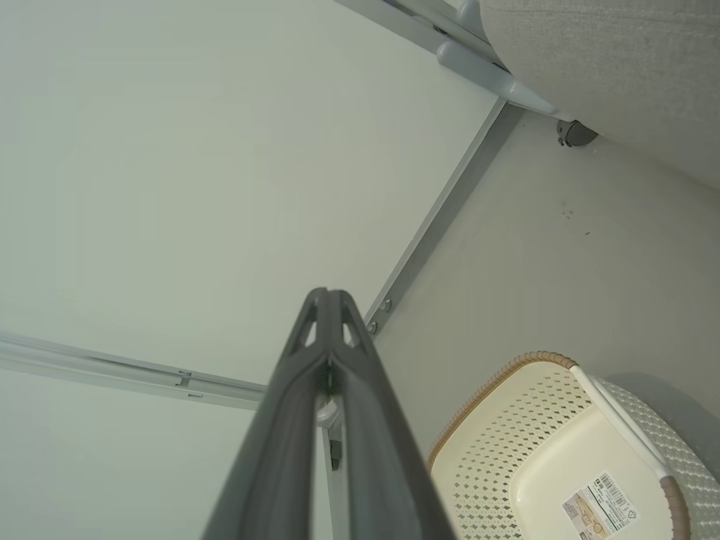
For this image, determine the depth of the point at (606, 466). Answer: about 0.471 meters
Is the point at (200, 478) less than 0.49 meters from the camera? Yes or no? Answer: no
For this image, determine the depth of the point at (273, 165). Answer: about 0.733 meters
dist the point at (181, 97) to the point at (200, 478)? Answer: about 0.774 meters
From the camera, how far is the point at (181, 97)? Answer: about 0.631 meters
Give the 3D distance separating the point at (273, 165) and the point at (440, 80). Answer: about 0.355 meters
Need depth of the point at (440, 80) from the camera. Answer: about 0.696 meters
